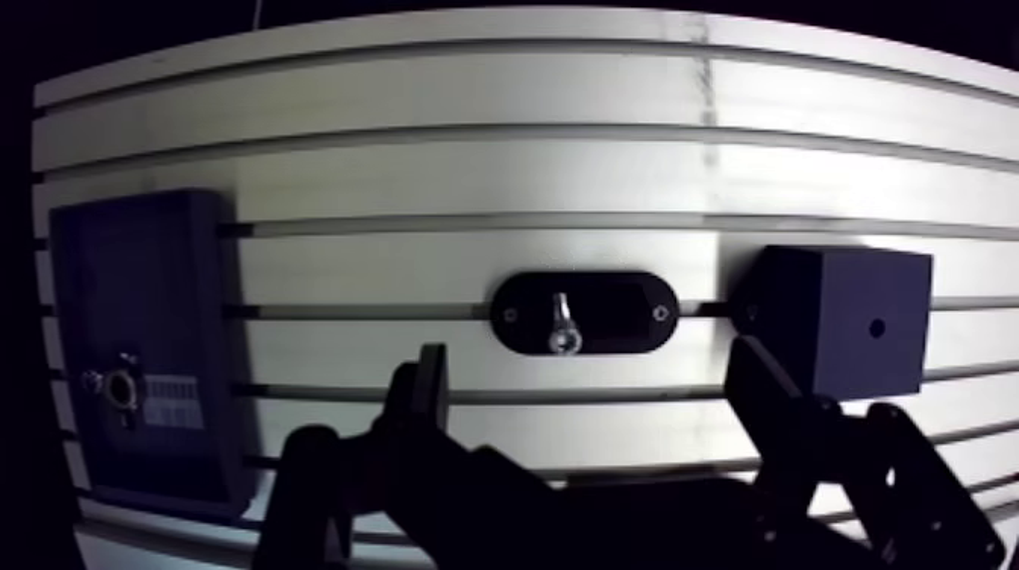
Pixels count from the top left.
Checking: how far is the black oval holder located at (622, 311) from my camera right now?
I'd say 12.0 in.
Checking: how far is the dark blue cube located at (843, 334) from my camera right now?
I'd say 9.6 in.
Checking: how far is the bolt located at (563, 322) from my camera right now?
I'd say 10.9 in.
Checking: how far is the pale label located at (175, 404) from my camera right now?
I'd say 13.4 in.
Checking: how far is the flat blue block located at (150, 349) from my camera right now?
I'd say 13.2 in.
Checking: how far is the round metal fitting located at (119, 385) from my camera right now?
I'd say 13.3 in.
